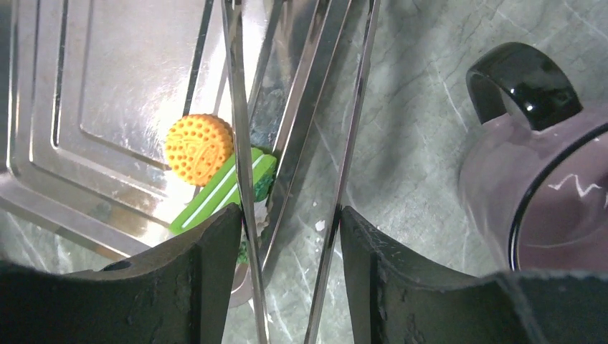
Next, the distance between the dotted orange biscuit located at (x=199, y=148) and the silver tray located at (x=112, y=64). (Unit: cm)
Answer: 9.2 cm.
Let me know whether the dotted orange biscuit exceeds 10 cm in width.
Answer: No.
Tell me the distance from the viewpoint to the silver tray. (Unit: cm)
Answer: 21.8 cm.
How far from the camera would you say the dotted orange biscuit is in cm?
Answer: 20.3 cm.
